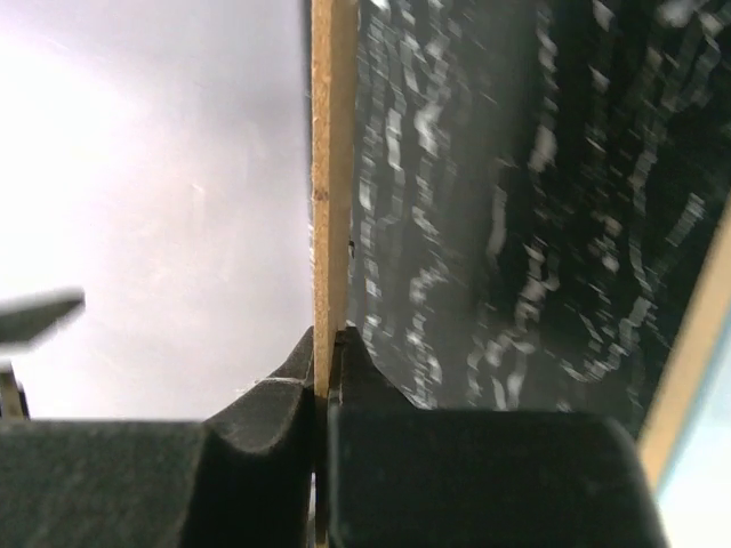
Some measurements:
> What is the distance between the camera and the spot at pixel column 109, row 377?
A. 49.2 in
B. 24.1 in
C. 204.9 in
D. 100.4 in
B
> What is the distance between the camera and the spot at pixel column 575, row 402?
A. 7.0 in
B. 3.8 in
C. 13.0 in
C
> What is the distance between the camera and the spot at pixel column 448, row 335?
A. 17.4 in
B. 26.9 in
A
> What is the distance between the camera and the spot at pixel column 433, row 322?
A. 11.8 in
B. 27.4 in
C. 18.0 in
C
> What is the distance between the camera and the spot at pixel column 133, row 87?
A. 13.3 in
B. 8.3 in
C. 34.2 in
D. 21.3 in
D
